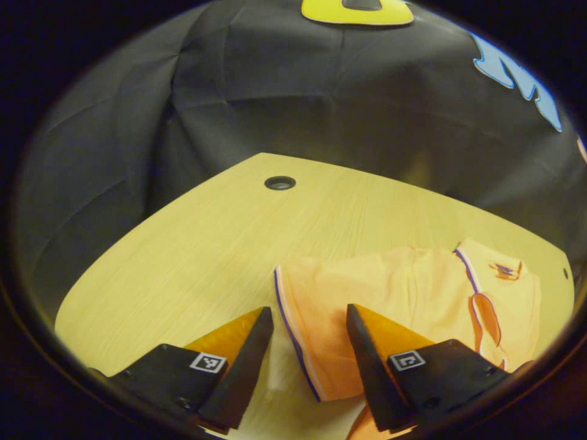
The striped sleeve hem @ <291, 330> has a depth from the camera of twelve centimetres.
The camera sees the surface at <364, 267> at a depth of eighteen centimetres.
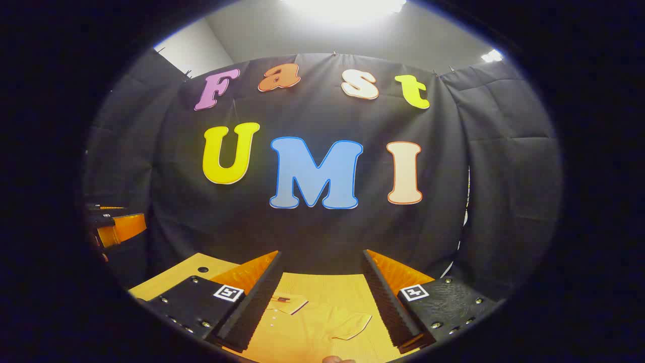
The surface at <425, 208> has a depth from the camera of sixty-three centimetres.
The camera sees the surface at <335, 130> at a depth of sixty-two centimetres.
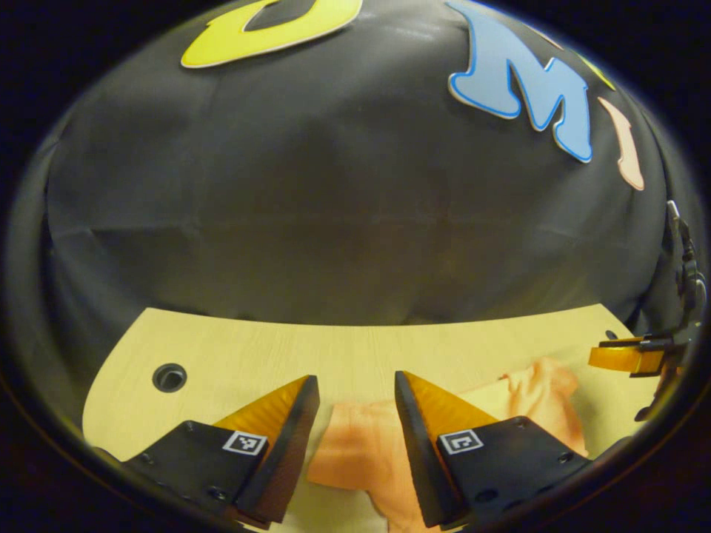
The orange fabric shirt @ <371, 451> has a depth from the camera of seventeen centimetres.
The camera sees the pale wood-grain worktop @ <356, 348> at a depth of thirty-one centimetres.
